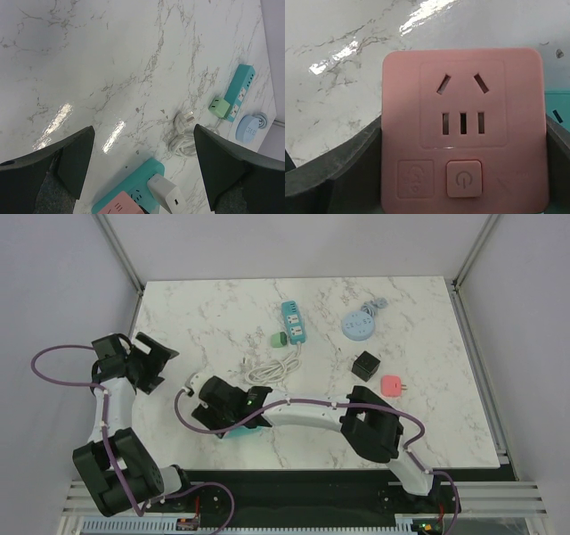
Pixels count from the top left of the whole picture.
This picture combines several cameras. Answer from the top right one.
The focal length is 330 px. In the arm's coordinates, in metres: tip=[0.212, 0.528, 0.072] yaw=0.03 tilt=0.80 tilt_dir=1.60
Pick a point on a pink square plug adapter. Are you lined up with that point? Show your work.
Pink square plug adapter: at (463, 125)
Spot straight below the gripper: (465, 121)
Gap right in the image ~ -0.001 m
Gap up in the image ~ 0.005 m
Image right, in the arm's axes = (cos(yaw), sin(yaw)) = (cos(0.03), sin(0.03)) = (1.000, 0.030)
Image up, in the arm's axes = (-sin(yaw), cos(yaw)) = (-0.030, 1.000)
Move = gap right * image right + gap up * image up = -0.001 * (1.000, 0.030) + 0.005 * (-0.030, 1.000) = (-0.001, 0.005) m
New position = tip + move = (0.212, 0.528) + (-0.001, 0.005) = (0.211, 0.533) m
Distance to move = sqrt((-0.001)**2 + 0.005**2) = 0.005 m
Lined up (within 0.02 m)? 0.005 < 0.02, so yes
